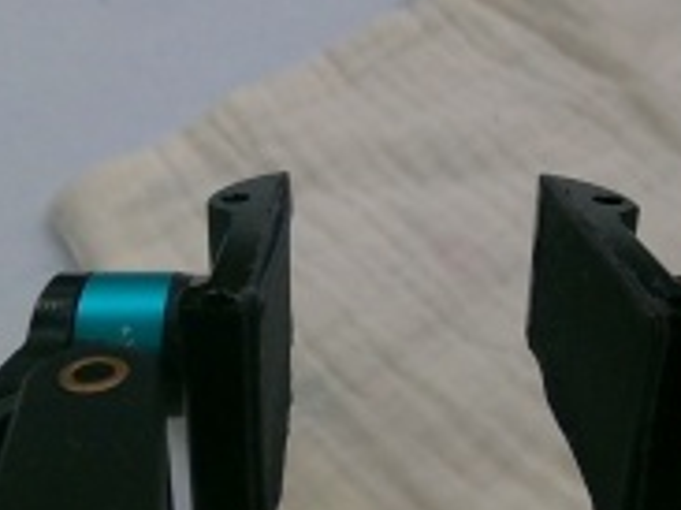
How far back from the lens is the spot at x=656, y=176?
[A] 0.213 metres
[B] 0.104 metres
A
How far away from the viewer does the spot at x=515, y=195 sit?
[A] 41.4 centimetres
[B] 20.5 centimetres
B
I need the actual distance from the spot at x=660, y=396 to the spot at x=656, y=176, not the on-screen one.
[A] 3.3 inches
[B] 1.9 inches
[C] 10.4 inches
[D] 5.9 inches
D
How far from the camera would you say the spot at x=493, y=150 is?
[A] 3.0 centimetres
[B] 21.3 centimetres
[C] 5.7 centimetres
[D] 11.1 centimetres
B
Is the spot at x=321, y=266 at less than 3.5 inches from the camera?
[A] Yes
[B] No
B
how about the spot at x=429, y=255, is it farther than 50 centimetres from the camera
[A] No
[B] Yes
A
